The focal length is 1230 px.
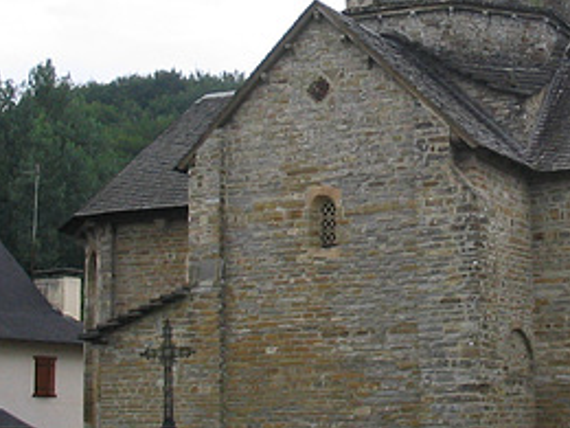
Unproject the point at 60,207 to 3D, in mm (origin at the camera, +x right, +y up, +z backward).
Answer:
(-10326, 322, -58836)

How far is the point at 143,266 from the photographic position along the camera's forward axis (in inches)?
1150

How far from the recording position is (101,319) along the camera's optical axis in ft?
97.0

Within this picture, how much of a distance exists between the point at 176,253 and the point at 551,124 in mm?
9196

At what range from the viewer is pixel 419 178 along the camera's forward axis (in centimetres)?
2191

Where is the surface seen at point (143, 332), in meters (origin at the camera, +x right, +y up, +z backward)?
(-2.75, -2.33, -24.81)

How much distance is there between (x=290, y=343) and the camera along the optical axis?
23047mm

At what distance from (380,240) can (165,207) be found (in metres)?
7.62

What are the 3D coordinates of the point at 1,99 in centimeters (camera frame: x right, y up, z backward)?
(-1347, 548, -6095)

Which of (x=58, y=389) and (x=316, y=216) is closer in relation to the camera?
(x=316, y=216)

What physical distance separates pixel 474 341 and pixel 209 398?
5443 millimetres

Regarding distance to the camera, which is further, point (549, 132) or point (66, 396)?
point (66, 396)

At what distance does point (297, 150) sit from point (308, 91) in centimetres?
115

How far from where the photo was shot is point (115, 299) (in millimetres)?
29497

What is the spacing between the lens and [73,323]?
41.5 m

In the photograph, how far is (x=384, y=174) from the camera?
22450 mm

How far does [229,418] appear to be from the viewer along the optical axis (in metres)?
23.3

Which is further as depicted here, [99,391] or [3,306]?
[3,306]

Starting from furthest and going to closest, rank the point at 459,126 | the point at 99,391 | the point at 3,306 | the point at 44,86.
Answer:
the point at 44,86 > the point at 3,306 > the point at 99,391 > the point at 459,126

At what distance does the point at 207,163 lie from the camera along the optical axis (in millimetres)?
24439

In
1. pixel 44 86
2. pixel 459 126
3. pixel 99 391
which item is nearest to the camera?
pixel 459 126

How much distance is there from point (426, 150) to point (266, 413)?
5.70 m

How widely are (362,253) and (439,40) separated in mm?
6502
